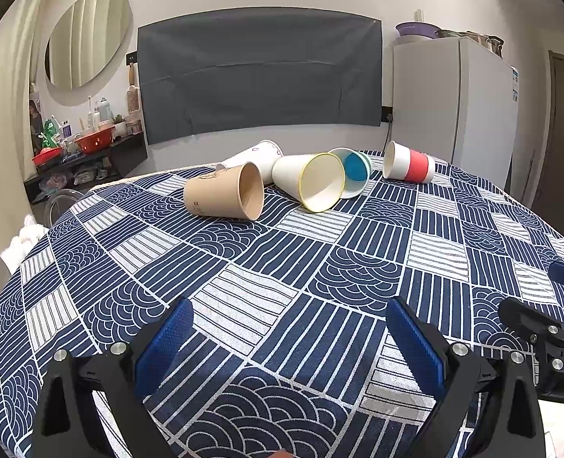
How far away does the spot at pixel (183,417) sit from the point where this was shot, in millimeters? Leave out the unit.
98
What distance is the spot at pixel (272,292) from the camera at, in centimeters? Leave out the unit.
18.8
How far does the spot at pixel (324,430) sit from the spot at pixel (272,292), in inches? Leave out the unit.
4.5
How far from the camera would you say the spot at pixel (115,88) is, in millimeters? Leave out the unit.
763
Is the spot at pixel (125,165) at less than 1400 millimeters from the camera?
yes
